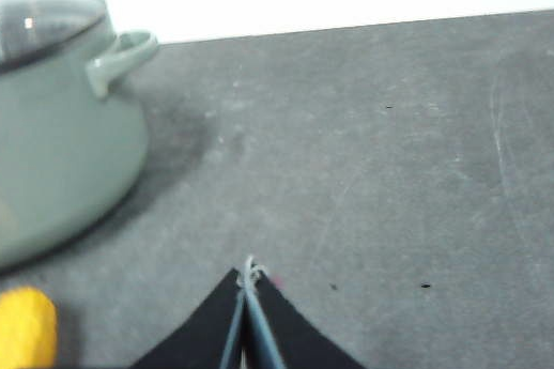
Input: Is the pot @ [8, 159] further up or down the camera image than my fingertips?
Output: Up
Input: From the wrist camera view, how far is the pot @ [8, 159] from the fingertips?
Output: About 21.7 cm
